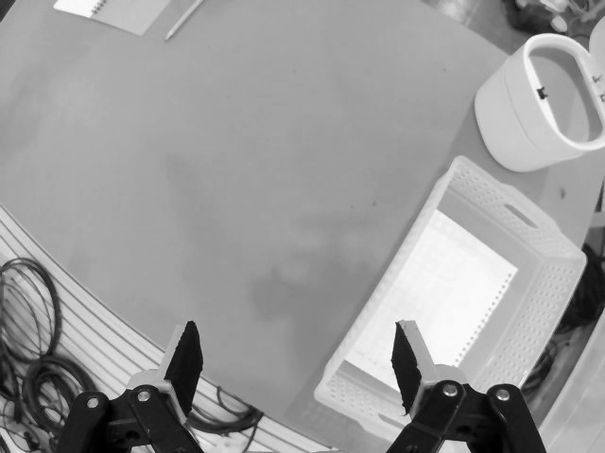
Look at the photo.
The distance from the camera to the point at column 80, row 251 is 41.2 centimetres.
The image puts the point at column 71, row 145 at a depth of 41.7 centimetres.
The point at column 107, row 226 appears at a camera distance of 41.1 centimetres.
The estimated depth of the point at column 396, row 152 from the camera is 39.6 centimetres.
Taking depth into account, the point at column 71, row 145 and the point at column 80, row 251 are 15.9 centimetres apart.
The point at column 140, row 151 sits 41.0 centimetres from the camera.
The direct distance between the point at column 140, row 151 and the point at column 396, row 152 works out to 32.7 centimetres.
